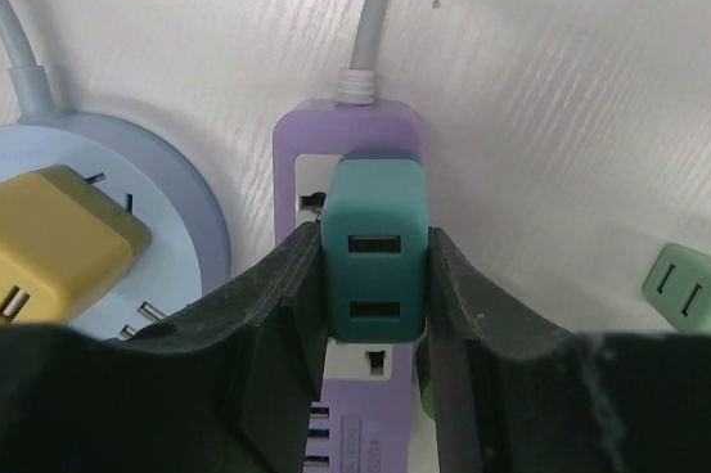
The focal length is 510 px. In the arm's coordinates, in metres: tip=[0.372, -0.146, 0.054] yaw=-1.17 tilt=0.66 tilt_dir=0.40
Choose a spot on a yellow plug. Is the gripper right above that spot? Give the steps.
Yellow plug: at (59, 243)
Spot straight below the gripper: (379, 232)
Gap right in the picture ≈ -0.089 m
Gap up in the picture ≈ 0.001 m
Picture right, in the arm's axes = (cos(yaw), sin(yaw)) = (cos(-1.17), sin(-1.17)) = (0.390, -0.921)
Picture up, in the arm's axes = (-sin(yaw), cos(yaw)) = (0.921, 0.390)
Move = gap right × picture right + gap up × picture up = -0.089 × (0.390, -0.921) + 0.001 × (0.921, 0.390) = (-0.034, 0.082) m
Target = tip + move = (0.372, -0.146) + (-0.034, 0.082) = (0.338, -0.064) m
Distance to move = √((-0.034)² + 0.082²) = 0.089 m
Lined up (within 0.02 m)? 0.089 ≥ 0.02, so no
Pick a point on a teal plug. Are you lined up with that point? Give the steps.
Teal plug: at (377, 212)
Spot straight below the gripper: (379, 232)
Gap right in the picture ≈ 0.001 m
Gap up in the picture ≈ 0.015 m
Picture right, in the arm's axes = (cos(yaw), sin(yaw)) = (cos(-1.17), sin(-1.17)) = (0.390, -0.921)
Picture up, in the arm's axes = (-sin(yaw), cos(yaw)) = (0.921, 0.390)
Move = gap right × picture right + gap up × picture up = 0.001 × (0.390, -0.921) + 0.015 × (0.921, 0.390) = (0.014, 0.005) m
Target = tip + move = (0.372, -0.146) + (0.014, 0.005) = (0.386, -0.141) m
Distance to move = √(0.014² + 0.005²) = 0.015 m
Lined up (within 0.02 m)? 0.015 < 0.02, so yes
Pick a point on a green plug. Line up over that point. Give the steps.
Green plug: at (702, 294)
Spot straight below the gripper: (379, 232)
Gap right in the picture ≈ 0.110 m
Gap up in the picture ≈ -0.028 m
Picture right, in the arm's axes = (cos(yaw), sin(yaw)) = (cos(-1.17), sin(-1.17)) = (0.390, -0.921)
Picture up, in the arm's axes = (-sin(yaw), cos(yaw)) = (0.921, 0.390)
Move = gap right × picture right + gap up × picture up = 0.110 × (0.390, -0.921) + (-0.028) × (0.921, 0.390) = (0.017, -0.112) m
Target = tip + move = (0.372, -0.146) + (0.017, -0.112) = (0.389, -0.258) m
Distance to move = √(0.017² + (-0.112)²) = 0.113 m
Lined up already (within 0.02 m)? 0.113 ≥ 0.02, so no
